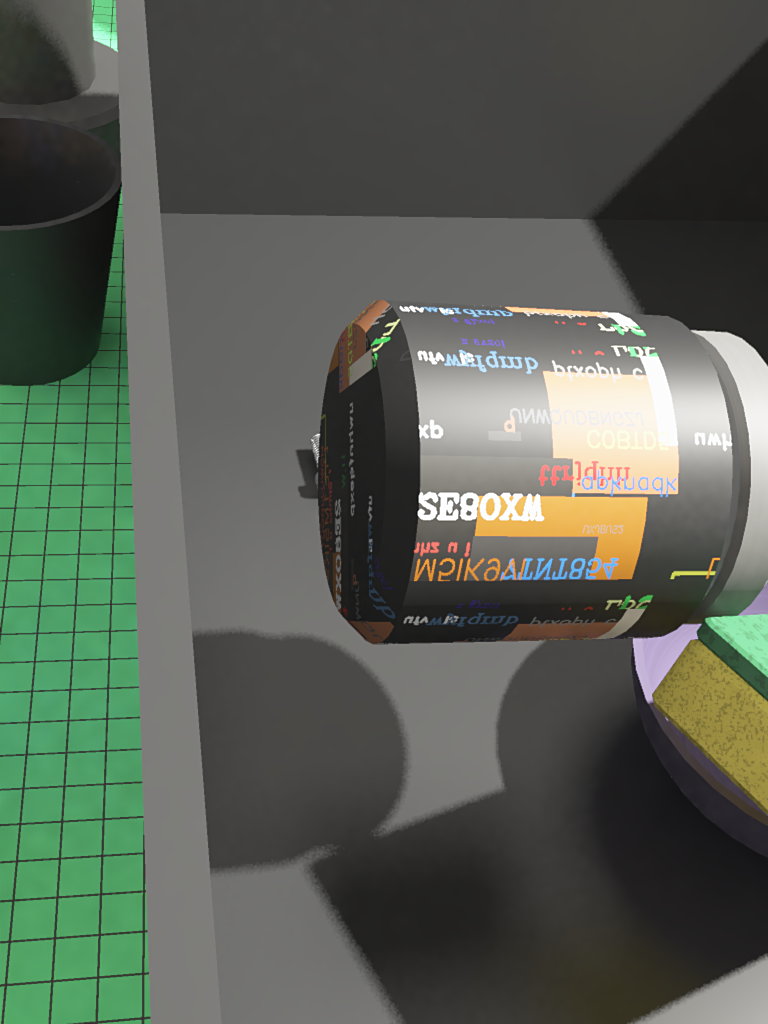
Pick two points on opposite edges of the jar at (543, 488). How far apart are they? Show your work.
Physical span ≈ 8.1 cm
Opposite edges: (543, 309), (543, 640)
Span in the image = 640 - 309 = 331 px
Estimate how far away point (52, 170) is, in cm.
49.8
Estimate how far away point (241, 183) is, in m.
0.59
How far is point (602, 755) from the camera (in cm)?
39.3
